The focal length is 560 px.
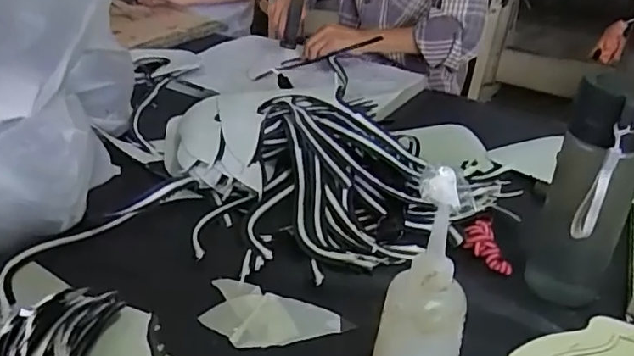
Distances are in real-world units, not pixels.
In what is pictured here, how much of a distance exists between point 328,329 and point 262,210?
20.3 cm

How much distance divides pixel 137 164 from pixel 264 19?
83.6 cm

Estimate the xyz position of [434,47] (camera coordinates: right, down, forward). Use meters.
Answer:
(0.207, -0.229, 0.991)

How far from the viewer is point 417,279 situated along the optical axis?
0.396m

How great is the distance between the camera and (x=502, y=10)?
2.508 m

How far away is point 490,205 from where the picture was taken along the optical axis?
66.4 centimetres

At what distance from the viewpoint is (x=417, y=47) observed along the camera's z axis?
1.031 m

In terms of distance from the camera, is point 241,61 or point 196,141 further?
point 241,61

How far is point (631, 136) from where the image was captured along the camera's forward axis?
1.484 ft

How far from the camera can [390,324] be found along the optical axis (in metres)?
0.412

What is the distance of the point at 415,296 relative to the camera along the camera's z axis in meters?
0.397

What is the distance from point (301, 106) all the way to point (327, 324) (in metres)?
0.345

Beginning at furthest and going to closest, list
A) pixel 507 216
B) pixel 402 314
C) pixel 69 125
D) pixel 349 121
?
pixel 349 121 > pixel 507 216 > pixel 69 125 > pixel 402 314

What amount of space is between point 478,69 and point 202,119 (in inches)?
80.47

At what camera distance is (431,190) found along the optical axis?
36.1cm

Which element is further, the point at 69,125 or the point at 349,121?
the point at 349,121

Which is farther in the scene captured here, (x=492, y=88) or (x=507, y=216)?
(x=492, y=88)

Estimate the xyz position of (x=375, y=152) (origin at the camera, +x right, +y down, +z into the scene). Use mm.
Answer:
(73, -31, 703)

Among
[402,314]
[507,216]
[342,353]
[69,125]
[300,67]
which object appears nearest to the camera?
[402,314]

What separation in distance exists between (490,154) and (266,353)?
0.477 m

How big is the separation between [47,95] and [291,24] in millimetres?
610

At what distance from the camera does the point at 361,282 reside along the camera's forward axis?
0.553 metres

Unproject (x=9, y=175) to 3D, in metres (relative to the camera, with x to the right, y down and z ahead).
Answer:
(-0.286, -0.003, 0.515)
